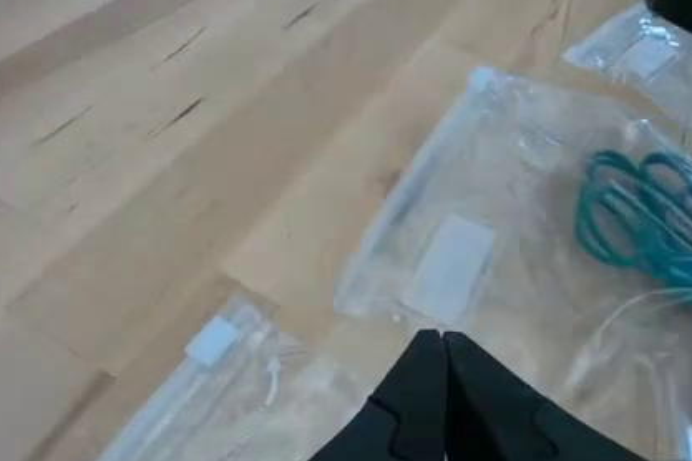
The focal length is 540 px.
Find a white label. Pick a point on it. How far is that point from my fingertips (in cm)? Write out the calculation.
Where the fingertips would meet: pixel (441, 357), depth ≈ 11.0 cm
White label: pixel (450, 266), depth ≈ 20.0 cm
Forward = object depth − fingertip depth = 20.0 − 11.0 = 9.0 cm
Right of the fingertips ≈ 1.2 cm
Down from the fingertips ≈ -1.8 cm
Distance = √(forward² + right² + down²) = √(9.0² + 1.2² + (-1.8)²) = 9.3 cm
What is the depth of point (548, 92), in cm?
27.8
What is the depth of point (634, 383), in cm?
18.8
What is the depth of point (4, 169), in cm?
18.8
